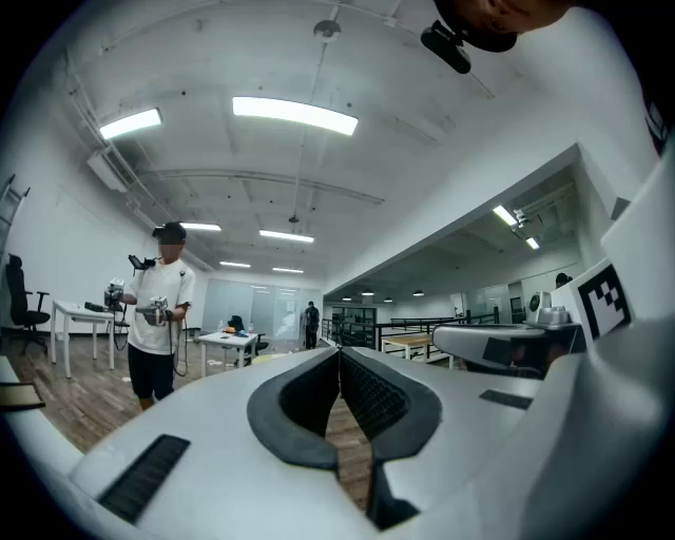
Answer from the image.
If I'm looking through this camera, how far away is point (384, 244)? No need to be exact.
10 ft.
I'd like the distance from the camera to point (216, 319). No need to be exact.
19 ft.
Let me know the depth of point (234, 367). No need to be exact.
8 ft.
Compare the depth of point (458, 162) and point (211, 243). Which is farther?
Point (211, 243).
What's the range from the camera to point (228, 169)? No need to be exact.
7 ft.
